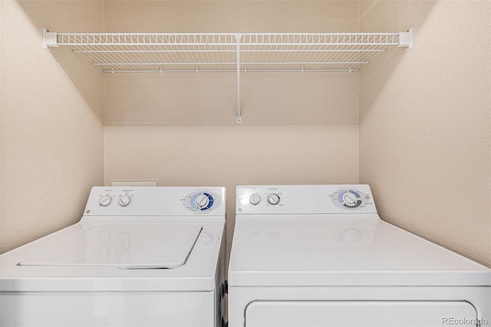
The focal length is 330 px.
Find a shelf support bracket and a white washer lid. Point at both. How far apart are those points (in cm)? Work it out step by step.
Shelf support bracket: at (238, 76), depth: about 140.7 cm
White washer lid: at (122, 246), depth: about 103.8 cm
Offset across the image: about 73.7 cm
Depth offset = 140.7 - 103.8 = 36.9 cm
Straight-line distance = sqrt(offset across the image^2 + depth offset^2) = sqrt(73.7^2 + 36.9^2) = 82.4 cm
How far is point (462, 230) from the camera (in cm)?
96.8
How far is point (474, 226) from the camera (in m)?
0.934
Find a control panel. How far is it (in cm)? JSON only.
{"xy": [304, 199], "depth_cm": 143.0}
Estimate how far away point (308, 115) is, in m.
1.675
